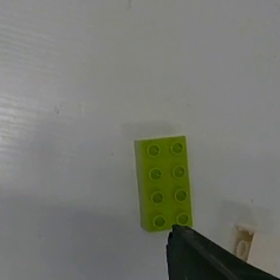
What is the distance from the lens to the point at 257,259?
354 millimetres

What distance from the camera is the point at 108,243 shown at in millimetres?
330

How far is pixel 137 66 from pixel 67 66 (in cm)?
4.9

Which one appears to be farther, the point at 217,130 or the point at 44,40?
the point at 217,130

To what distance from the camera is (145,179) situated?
32.1 cm

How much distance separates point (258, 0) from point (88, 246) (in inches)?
8.31

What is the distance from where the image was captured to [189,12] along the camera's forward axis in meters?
0.345

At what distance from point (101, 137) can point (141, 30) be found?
0.080m

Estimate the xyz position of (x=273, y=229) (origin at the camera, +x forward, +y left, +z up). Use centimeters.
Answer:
(35.8, -9.6, -6.6)

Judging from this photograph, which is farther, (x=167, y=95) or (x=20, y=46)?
(x=167, y=95)

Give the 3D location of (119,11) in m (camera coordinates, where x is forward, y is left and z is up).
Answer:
(0.334, 0.015, 0.089)

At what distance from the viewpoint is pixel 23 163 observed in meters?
0.317

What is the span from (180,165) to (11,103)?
0.404 ft

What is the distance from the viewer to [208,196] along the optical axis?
13.66 inches

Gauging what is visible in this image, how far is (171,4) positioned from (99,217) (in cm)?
15.8

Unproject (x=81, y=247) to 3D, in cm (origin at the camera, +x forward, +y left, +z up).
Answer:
(32.5, 4.2, -7.7)

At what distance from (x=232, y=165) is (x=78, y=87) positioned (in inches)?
4.87

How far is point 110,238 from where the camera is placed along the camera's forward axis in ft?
1.083

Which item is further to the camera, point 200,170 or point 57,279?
point 200,170

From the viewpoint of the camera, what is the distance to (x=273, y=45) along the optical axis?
0.359 metres

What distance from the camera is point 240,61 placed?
35.3cm
